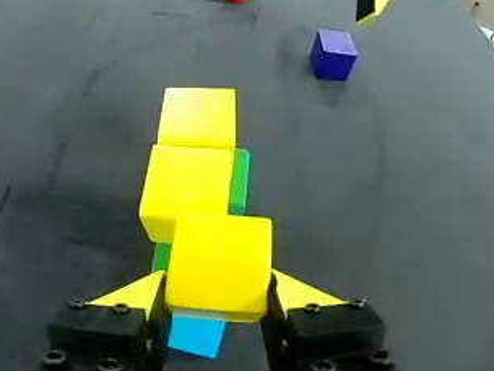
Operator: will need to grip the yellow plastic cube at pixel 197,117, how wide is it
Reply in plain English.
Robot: From the image, the width of the yellow plastic cube at pixel 197,117 is estimated at 3 cm.
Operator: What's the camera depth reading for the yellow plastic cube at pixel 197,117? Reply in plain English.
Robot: The depth of the yellow plastic cube at pixel 197,117 is 14 cm.
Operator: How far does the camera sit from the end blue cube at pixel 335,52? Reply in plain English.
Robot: The range from the camera to the end blue cube at pixel 335,52 is 26 cm.
